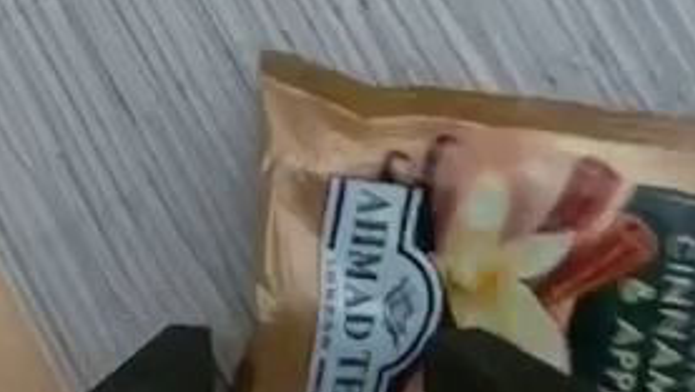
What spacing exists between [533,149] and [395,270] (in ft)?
0.08

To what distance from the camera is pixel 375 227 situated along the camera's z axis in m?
0.10

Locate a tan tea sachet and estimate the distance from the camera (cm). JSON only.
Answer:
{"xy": [535, 302], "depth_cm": 10.6}

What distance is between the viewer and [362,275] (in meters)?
0.10

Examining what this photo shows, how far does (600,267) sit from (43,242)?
2.80 inches

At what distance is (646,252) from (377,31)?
45 millimetres

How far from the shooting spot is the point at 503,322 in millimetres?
106

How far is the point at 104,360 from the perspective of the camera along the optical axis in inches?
3.96

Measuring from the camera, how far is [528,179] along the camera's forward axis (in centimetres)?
10.6

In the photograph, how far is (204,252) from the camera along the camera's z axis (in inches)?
4.11

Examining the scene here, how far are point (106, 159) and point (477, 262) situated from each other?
50 millimetres

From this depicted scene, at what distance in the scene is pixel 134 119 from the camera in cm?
10.4

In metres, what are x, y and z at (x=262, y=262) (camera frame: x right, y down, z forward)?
(-0.011, 0.008, 0.102)

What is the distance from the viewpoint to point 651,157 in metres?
0.11

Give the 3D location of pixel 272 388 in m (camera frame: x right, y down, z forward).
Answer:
(-0.010, 0.024, 0.101)
